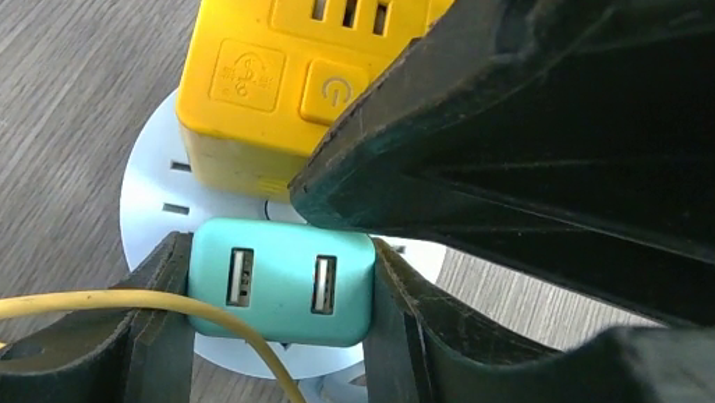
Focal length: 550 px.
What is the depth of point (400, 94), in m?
0.071
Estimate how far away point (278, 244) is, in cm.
11.7
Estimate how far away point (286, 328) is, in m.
0.114
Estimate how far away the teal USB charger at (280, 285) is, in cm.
11.2
